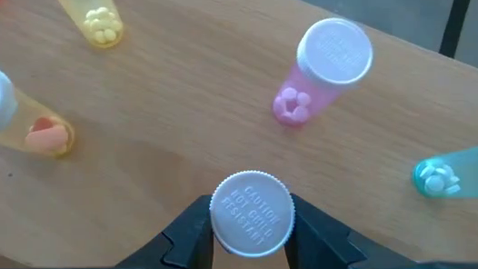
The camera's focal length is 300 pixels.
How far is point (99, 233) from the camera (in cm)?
15.1
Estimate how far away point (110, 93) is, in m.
0.164
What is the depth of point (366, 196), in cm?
16.1
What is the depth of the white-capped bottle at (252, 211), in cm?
9.0
